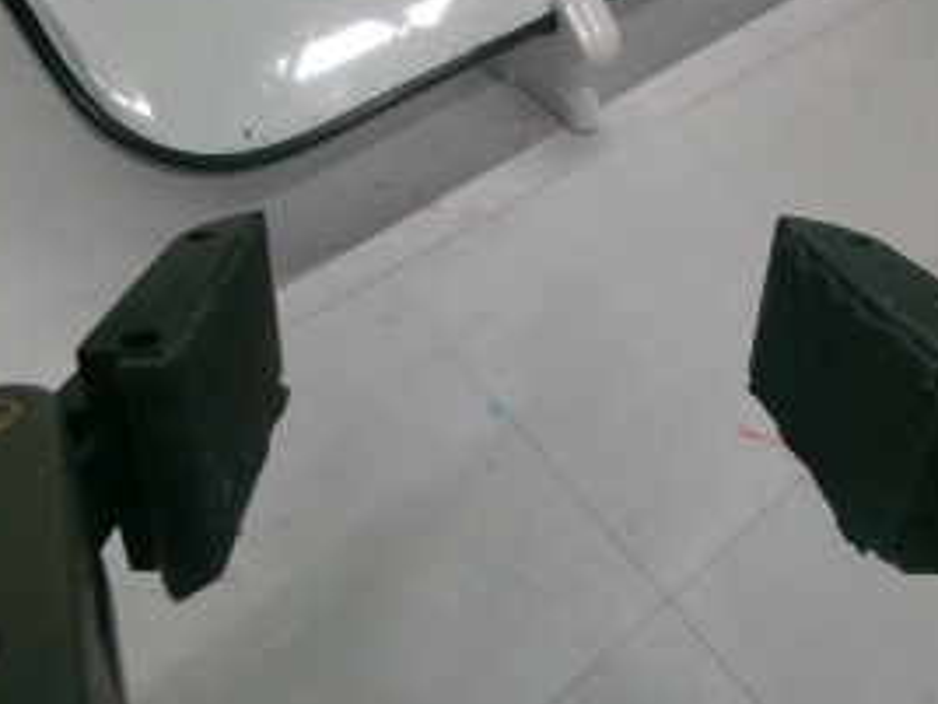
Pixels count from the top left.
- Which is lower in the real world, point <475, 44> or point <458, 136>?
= point <458, 136>
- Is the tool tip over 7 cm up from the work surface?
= no
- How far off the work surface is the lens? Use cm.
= 14.2
